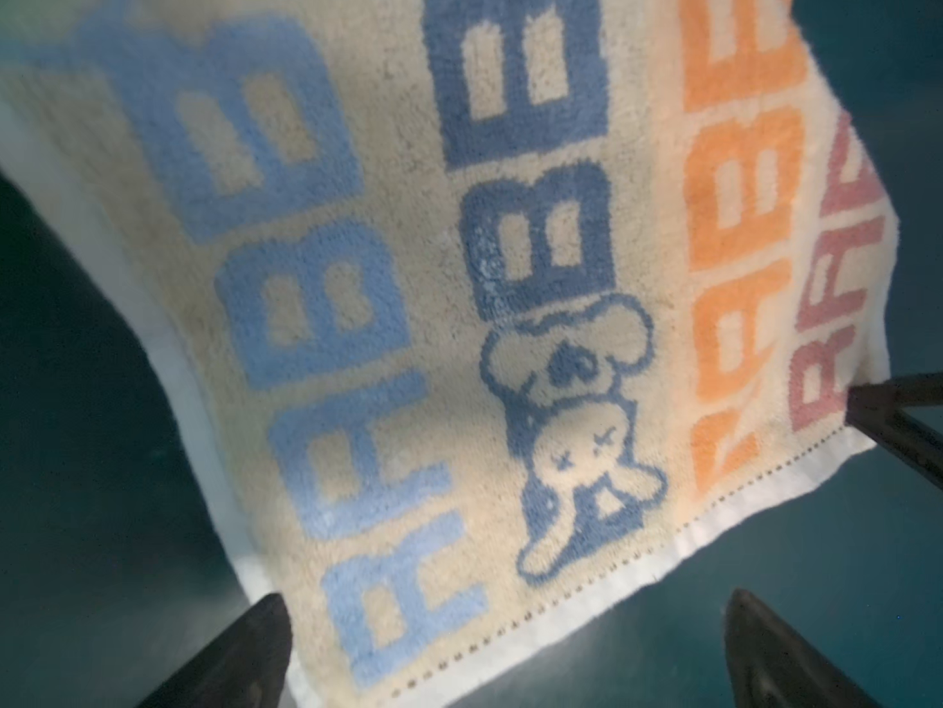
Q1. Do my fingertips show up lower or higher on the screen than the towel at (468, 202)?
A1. lower

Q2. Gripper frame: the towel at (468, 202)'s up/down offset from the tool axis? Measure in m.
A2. up: 0.067 m

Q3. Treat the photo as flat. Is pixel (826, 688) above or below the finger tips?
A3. below

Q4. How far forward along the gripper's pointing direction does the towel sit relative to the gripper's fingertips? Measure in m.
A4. 0.053 m

